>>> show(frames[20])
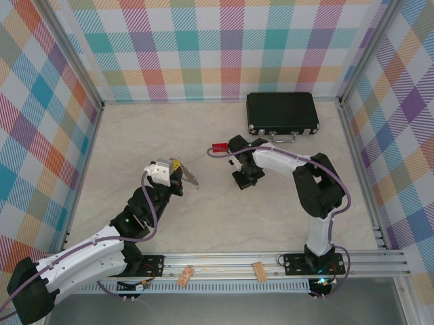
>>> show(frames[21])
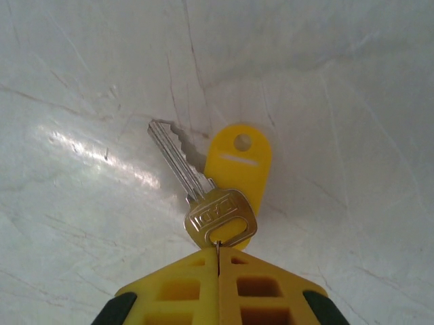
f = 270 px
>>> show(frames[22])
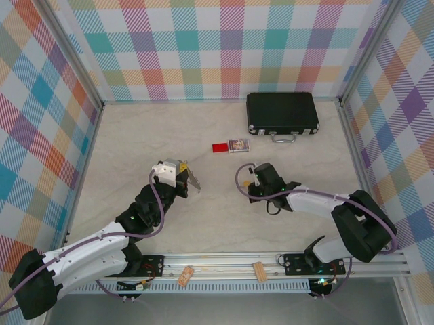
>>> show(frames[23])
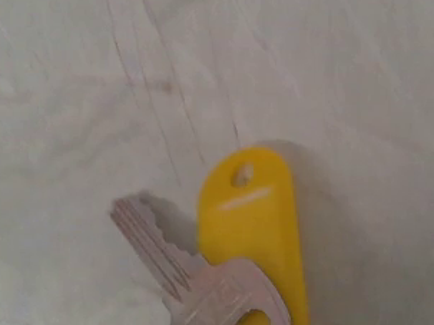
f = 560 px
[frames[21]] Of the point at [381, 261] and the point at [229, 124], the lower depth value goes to the point at [229, 124].
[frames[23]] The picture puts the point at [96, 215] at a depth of thirteen centimetres.
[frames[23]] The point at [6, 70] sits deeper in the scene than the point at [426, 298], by three centimetres.
